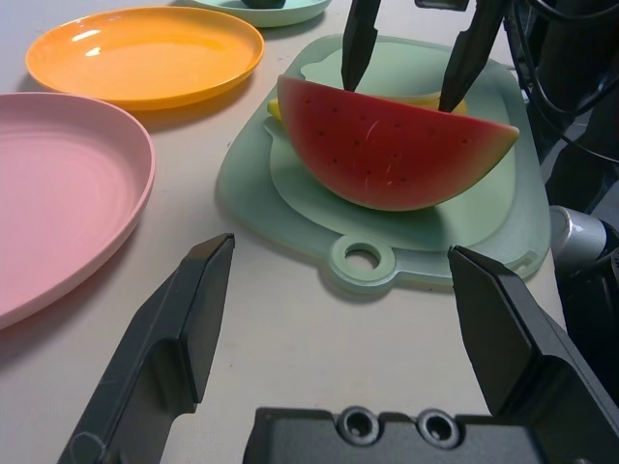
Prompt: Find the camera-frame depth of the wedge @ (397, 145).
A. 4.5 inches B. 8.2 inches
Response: B

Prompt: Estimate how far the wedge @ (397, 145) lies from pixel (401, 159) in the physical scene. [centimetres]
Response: 0.8 centimetres

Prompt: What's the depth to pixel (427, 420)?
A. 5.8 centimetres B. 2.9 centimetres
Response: A

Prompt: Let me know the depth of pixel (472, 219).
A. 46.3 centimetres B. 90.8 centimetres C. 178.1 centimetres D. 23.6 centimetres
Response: D

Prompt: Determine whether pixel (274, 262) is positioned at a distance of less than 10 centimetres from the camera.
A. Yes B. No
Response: B

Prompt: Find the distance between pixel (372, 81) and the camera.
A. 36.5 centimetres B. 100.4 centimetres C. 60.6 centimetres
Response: A

